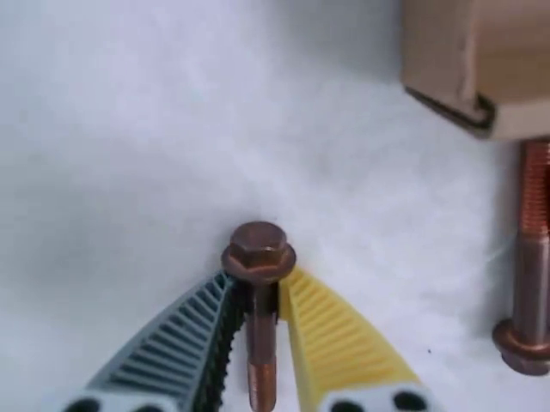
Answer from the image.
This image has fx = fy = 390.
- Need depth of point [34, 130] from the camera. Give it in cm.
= 12.8
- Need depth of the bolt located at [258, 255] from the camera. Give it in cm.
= 11.3
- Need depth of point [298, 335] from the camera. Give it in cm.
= 9.8
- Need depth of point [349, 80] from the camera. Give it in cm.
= 11.5
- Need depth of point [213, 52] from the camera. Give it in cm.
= 11.5
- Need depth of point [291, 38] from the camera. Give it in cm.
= 11.2
